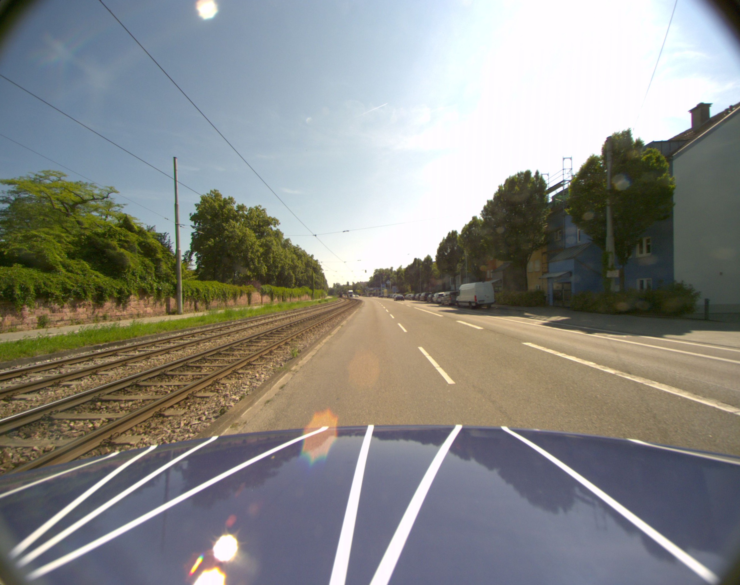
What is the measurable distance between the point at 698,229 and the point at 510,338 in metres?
17.0

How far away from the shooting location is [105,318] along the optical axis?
46.8 feet

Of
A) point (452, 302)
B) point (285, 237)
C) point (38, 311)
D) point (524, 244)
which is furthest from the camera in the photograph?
point (285, 237)

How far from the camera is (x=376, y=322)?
14691 mm

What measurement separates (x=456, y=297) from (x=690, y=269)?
64.7ft

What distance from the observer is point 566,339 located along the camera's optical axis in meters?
8.60

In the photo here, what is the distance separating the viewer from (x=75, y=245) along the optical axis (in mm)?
14081

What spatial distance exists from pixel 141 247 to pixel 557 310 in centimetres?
2944

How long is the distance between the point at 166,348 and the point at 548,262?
3149cm

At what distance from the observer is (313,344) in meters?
8.76

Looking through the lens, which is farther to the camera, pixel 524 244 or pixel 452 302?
pixel 452 302

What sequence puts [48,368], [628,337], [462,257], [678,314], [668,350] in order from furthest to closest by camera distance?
[462,257]
[678,314]
[628,337]
[668,350]
[48,368]

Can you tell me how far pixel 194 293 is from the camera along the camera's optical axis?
69.9 ft

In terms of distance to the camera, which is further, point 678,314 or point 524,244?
point 524,244

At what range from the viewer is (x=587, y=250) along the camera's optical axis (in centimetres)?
1964

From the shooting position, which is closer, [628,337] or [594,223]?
[628,337]

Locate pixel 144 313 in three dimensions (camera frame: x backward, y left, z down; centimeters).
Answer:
(-1676, 1468, 115)

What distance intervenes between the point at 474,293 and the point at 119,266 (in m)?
26.5

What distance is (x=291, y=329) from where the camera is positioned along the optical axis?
13585 mm

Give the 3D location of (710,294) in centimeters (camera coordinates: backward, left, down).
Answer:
(-1540, -2007, -7)

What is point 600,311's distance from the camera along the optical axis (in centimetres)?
1616

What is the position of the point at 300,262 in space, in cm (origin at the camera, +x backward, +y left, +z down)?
(-5926, 1611, -757)

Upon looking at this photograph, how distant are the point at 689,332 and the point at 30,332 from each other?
2659 cm
